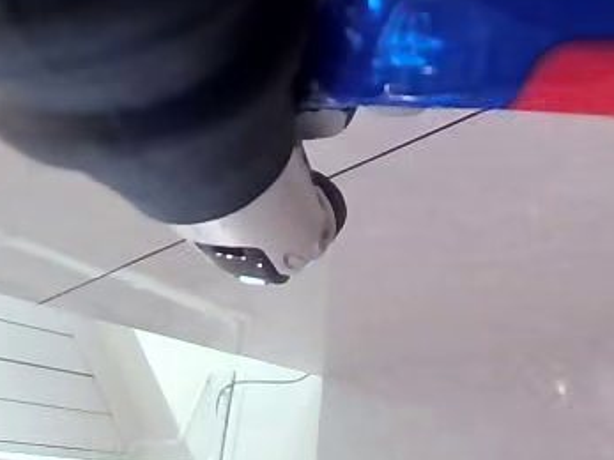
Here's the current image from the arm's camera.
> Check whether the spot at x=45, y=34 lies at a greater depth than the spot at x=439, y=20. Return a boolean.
False
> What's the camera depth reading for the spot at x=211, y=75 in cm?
7.0 cm.
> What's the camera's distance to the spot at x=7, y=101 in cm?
7.4 cm.
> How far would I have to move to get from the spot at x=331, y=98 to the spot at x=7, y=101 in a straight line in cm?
4.6 cm.
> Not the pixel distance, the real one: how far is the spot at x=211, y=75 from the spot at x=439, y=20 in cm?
3.9 cm.
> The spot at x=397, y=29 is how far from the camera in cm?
8.4 cm.
